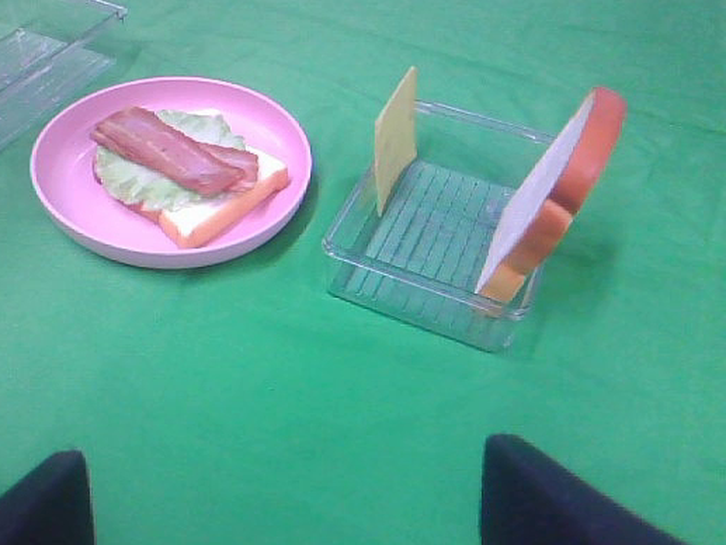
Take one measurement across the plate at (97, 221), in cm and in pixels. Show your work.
True span ≈ 20.0 cm
Edges: (31, 172), (311, 172)
Span in pixels = 311 − 31 = 280 px
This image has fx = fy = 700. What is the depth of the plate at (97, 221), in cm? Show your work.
Distance = focal length × true span / span in pixels = 700 × 20.0 / 280 = 50.0 cm
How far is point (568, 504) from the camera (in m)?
0.093
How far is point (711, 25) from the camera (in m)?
0.756
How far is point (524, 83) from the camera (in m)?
0.663
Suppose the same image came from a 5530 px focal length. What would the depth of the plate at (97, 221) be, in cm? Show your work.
Distance = focal length × true span / span in pixels = 5530 × 20.0 / 280 = 395.0 cm
